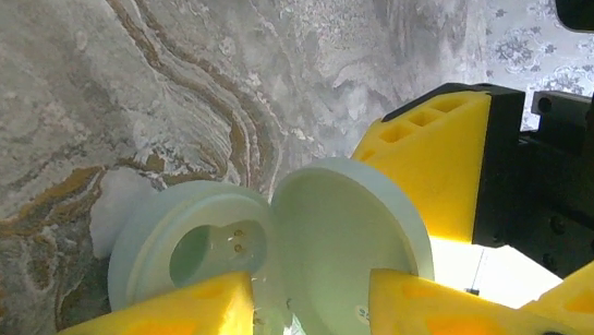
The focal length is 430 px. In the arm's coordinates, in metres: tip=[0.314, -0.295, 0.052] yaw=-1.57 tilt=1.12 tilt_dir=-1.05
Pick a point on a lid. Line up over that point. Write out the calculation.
Lid: pixel (338, 223)
Where the gripper would land: (307, 292)
Gap right in the picture ≈ 0.009 m
Gap up in the picture ≈ 0.014 m
Picture right, in the arm's axes = (cos(yaw), sin(yaw)) = (cos(-1.57), sin(-1.57)) = (0.001, -1.000)
Picture up, in the arm's axes = (-sin(yaw), cos(yaw)) = (1.000, 0.001)
Move = gap right * picture right + gap up * picture up = 0.009 * (0.001, -1.000) + 0.014 * (1.000, 0.001) = (0.014, -0.009) m
Target = tip + move = (0.314, -0.295) + (0.014, -0.009) = (0.328, -0.304) m
Length of the move = sqrt(0.014^2 + (-0.009)^2) = 0.017 m
Lined up before the move (within 0.02 m)? 0.017 < 0.02, so yes
